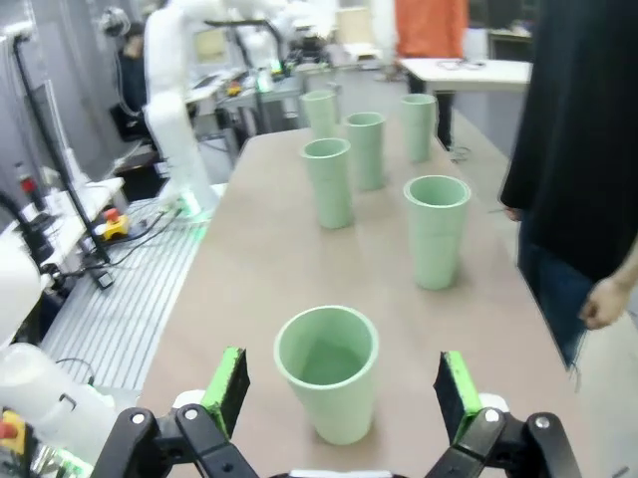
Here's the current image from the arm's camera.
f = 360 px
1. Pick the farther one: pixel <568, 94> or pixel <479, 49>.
pixel <479, 49>
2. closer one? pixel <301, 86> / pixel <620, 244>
pixel <620, 244>
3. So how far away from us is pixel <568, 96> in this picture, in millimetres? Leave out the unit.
452
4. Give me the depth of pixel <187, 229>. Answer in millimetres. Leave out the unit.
1058
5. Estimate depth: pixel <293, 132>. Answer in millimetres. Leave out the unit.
1194
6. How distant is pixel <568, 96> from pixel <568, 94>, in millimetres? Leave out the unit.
4
